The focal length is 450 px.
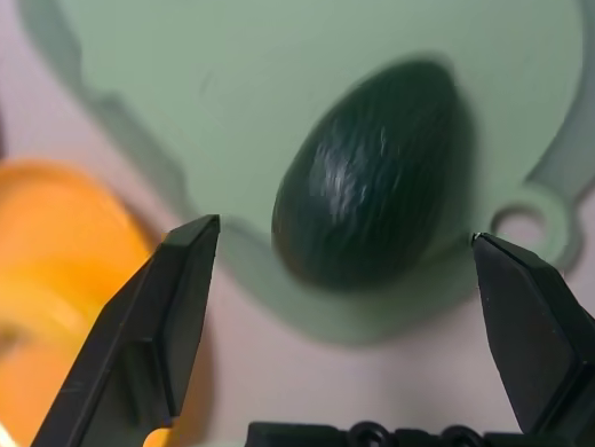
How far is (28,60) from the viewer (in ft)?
0.989

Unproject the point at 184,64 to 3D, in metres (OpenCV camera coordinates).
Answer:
(-0.060, -0.085, 0.240)

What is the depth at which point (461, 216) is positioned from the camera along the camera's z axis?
0.182 meters

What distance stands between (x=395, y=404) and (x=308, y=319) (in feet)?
0.178

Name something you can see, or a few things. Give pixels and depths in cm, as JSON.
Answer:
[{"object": "avocado", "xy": [373, 174], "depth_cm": 14.7}]

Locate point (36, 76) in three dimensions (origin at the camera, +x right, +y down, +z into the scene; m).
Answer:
(-0.173, -0.097, 0.299)

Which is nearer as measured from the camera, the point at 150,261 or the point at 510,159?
the point at 150,261

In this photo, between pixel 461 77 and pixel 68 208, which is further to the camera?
pixel 68 208

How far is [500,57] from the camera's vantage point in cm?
17.1

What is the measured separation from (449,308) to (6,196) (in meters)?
0.284

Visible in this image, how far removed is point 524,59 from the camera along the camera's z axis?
0.550 feet

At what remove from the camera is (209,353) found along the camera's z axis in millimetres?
246

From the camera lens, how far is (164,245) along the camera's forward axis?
0.336 ft

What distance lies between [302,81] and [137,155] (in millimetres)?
110

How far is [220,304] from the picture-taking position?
241 mm

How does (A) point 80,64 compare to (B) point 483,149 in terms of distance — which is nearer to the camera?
(B) point 483,149

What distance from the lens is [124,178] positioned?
266 millimetres

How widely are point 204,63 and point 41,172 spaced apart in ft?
0.429
